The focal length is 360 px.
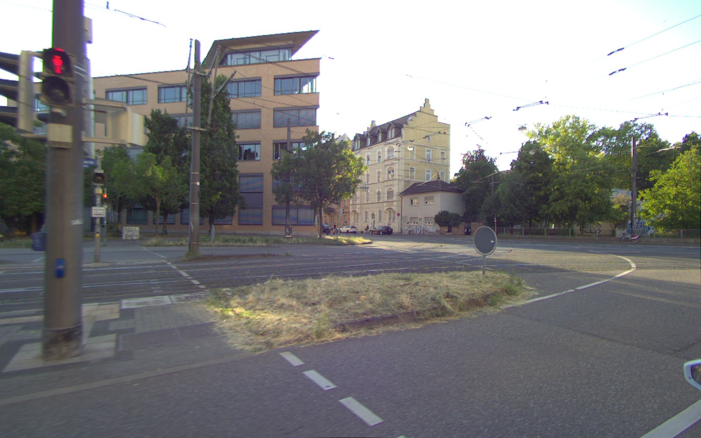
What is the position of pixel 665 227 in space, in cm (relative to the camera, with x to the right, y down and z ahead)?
(3375, 57, 3888)

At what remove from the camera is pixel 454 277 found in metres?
7.86

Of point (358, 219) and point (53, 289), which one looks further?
point (358, 219)

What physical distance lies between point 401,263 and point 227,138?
85.4 feet

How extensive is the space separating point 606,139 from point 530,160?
31271 millimetres

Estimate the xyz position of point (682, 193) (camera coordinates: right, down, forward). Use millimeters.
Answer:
(33150, -2688, 36121)

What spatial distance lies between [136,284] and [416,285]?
6039mm

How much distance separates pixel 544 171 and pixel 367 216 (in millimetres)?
33835

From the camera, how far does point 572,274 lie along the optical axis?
9705 mm

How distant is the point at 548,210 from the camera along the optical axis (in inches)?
1533

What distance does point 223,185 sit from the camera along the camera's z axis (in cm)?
3197

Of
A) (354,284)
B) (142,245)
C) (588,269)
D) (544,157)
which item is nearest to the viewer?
(354,284)

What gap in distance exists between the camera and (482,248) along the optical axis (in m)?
8.89

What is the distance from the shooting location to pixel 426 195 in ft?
183

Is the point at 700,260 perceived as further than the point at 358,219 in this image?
No

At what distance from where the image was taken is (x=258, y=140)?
40.5 m

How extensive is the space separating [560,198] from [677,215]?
10919 millimetres

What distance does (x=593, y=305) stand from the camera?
6.31 m

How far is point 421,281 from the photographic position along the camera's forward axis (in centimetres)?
705

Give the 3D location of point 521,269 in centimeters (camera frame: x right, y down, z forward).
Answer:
(484, 134, 1035)

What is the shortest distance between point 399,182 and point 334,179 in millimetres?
33627

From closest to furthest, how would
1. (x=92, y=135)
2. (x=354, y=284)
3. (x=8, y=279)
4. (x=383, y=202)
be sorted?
1. (x=92, y=135)
2. (x=354, y=284)
3. (x=8, y=279)
4. (x=383, y=202)

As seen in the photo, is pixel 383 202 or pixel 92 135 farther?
pixel 383 202
